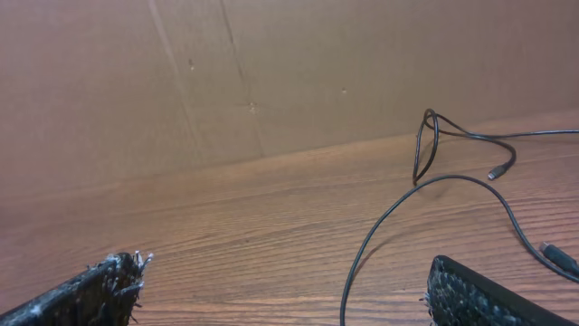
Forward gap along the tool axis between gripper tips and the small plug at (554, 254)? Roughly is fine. 141 millimetres
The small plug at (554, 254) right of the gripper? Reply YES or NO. YES
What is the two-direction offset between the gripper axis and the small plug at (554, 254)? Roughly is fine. 247 millimetres right, 119 millimetres down
